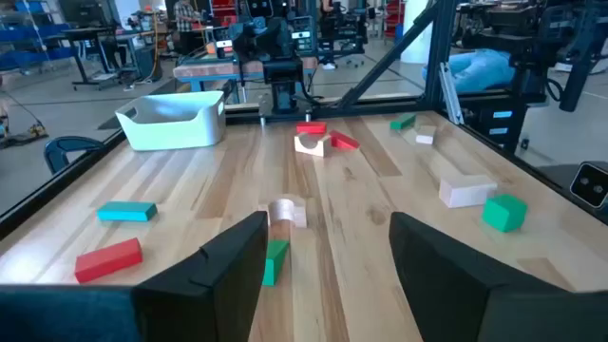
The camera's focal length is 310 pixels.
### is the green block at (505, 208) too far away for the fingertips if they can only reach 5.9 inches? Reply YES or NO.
YES

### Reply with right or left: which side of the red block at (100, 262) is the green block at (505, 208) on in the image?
right

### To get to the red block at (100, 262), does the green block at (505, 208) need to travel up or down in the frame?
down

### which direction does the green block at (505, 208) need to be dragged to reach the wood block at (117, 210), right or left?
left

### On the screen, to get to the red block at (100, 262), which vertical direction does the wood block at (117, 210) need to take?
down

